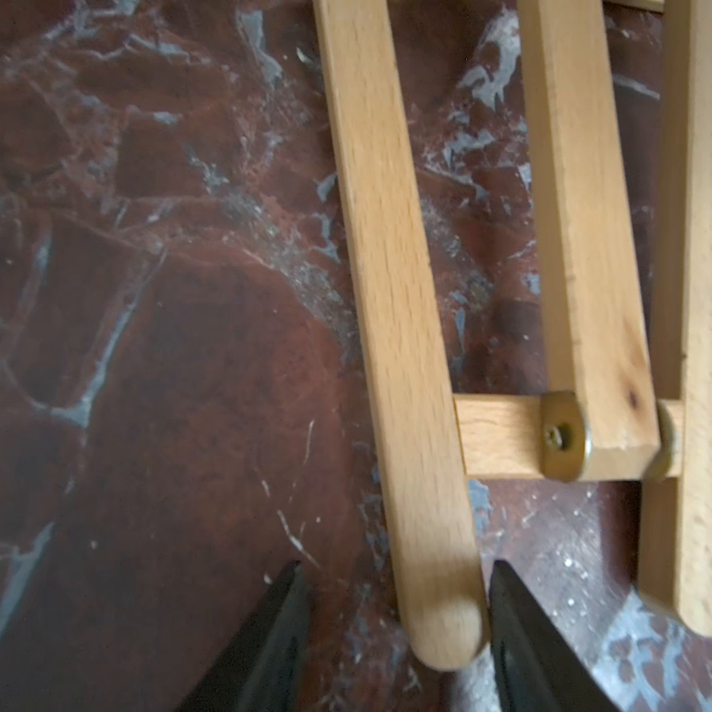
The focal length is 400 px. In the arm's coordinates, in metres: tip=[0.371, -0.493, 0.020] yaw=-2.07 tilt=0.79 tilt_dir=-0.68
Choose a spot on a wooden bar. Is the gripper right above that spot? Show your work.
Wooden bar: pixel (437, 569)
Where the gripper would land: (397, 579)
Gap right in the picture ~ 0.008 m
Gap up in the picture ~ 0.003 m
Picture right, in the arm's axes = (cos(yaw), sin(yaw)) = (cos(-2.07), sin(-2.07)) = (-0.479, -0.878)
Picture up, in the arm's axes = (-sin(yaw), cos(yaw)) = (0.878, -0.479)
Move = gap right * picture right + gap up * picture up = 0.008 * (-0.479, -0.878) + 0.003 * (0.878, -0.479) = (-0.001, -0.008) m
Target = tip + move = (0.371, -0.493) + (-0.001, -0.008) = (0.370, -0.501) m
Distance to move = sqrt((-0.001)**2 + (-0.008)**2) = 0.008 m
Lined up (within 0.02 m)? 0.008 < 0.02, so yes
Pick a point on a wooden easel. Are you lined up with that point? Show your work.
Wooden easel: pixel (599, 428)
Where the gripper would land: (397, 579)
Gap right in the picture ~ 0.042 m
Gap up in the picture ~ 0.032 m
Picture right, in the arm's axes = (cos(yaw), sin(yaw)) = (cos(-2.07), sin(-2.07)) = (-0.479, -0.878)
Picture up, in the arm's axes = (-sin(yaw), cos(yaw)) = (0.878, -0.479)
Move = gap right * picture right + gap up * picture up = 0.042 * (-0.479, -0.878) + 0.032 * (0.878, -0.479) = (0.008, -0.052) m
Target = tip + move = (0.371, -0.493) + (0.008, -0.052) = (0.379, -0.545) m
Distance to move = sqrt(0.008**2 + (-0.052)**2) = 0.053 m
Lined up (within 0.02 m)? 0.053 >= 0.02, so no
